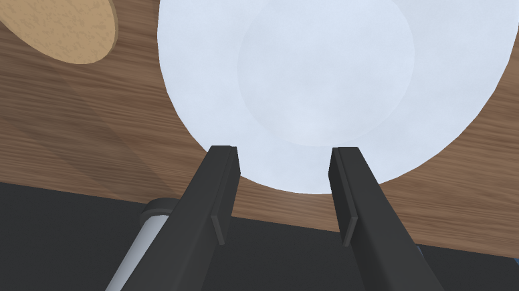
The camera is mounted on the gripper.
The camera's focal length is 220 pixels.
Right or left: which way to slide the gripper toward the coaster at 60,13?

left

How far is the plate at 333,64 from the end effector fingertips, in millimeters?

122 millimeters

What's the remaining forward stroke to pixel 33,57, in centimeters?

12.8 centimeters

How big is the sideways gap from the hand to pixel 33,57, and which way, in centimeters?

21.5 centimeters left

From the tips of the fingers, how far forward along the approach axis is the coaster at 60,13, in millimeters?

121 millimeters

